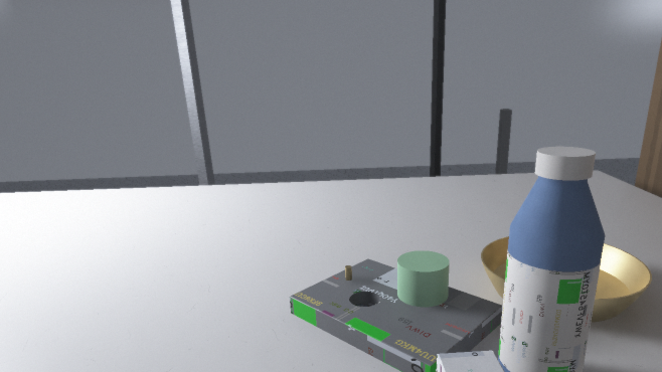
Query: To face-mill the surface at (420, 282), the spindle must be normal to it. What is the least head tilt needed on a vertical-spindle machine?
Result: 90 degrees
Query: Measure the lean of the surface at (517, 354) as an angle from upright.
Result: 0 degrees
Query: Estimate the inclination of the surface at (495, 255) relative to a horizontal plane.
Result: 63 degrees
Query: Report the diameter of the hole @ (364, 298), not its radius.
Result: 2.7 cm
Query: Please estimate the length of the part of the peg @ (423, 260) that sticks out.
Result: 3.1 cm
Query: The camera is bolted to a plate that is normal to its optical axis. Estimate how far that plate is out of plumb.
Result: 15 degrees
